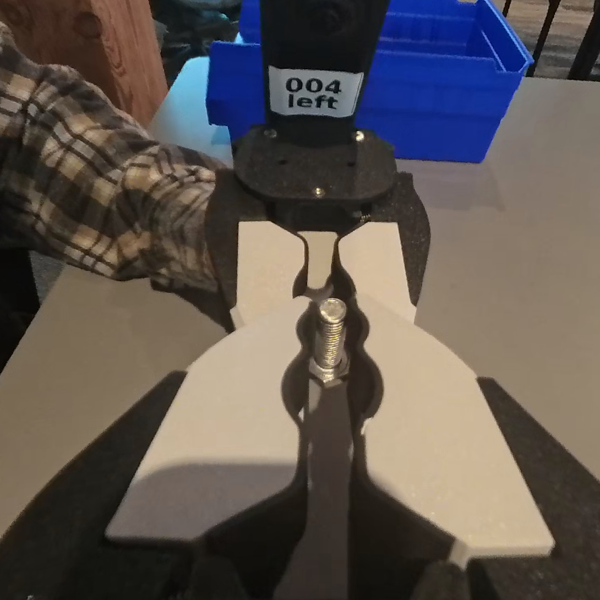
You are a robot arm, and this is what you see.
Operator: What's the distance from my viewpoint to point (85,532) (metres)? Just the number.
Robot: 0.064
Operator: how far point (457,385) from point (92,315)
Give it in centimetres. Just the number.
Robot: 29.5
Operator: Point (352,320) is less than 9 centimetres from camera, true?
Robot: no
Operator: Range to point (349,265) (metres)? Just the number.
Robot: 0.175
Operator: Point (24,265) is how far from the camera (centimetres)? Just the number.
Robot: 49.0
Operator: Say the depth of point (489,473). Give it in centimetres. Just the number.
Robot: 6.9
